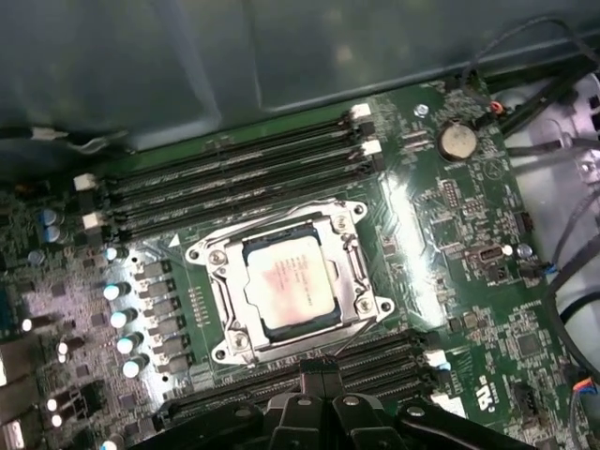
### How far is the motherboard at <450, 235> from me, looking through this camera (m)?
0.212 meters.

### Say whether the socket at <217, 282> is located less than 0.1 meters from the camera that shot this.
No.

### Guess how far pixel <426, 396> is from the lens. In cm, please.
19.7 centimeters.

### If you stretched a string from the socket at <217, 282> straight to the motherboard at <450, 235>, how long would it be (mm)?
133 millimeters.

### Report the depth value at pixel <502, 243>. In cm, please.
21.3 centimeters.

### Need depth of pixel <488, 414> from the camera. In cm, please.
20.6 centimeters.

